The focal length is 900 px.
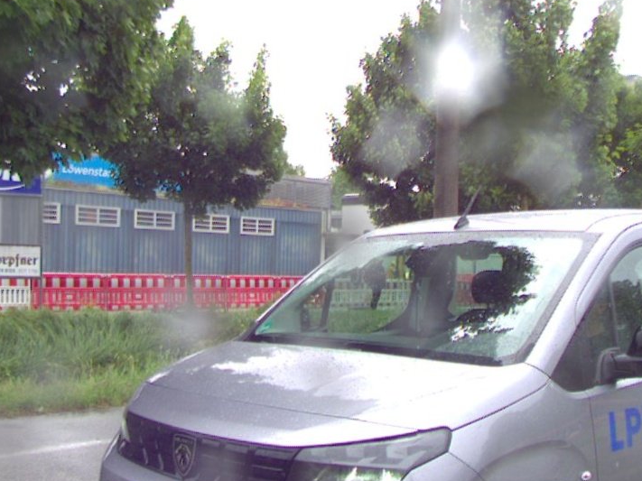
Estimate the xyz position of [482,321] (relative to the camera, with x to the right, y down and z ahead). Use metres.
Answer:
(0.91, 0.45, 5.25)

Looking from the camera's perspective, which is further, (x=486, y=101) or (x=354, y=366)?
(x=486, y=101)

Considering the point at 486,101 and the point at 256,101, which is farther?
the point at 256,101

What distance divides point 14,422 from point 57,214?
92.0ft

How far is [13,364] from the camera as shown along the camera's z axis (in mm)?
14485

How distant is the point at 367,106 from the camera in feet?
84.8

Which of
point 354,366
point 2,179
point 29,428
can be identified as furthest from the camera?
point 2,179

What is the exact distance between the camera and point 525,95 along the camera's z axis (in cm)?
1554

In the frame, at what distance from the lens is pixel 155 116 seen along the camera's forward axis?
2166 cm

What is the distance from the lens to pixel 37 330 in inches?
619

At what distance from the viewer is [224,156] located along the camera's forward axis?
62.2ft

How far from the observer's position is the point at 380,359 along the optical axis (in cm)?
336

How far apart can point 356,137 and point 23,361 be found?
43.8 feet

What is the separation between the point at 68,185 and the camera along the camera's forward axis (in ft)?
117

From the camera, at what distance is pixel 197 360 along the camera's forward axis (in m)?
3.86

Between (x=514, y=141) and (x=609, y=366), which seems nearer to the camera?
(x=609, y=366)

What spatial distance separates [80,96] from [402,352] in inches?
275

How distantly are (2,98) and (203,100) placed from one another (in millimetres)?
10441

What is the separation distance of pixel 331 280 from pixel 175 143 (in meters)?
14.8

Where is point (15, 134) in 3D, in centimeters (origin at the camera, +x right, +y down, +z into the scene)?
(-298, -99, 853)

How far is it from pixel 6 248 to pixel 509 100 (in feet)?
31.7

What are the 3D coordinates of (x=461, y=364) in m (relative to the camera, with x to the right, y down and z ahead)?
(0.50, 0.43, 3.29)

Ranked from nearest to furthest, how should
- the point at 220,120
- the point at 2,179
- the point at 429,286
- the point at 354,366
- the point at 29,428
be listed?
1. the point at 354,366
2. the point at 429,286
3. the point at 29,428
4. the point at 2,179
5. the point at 220,120
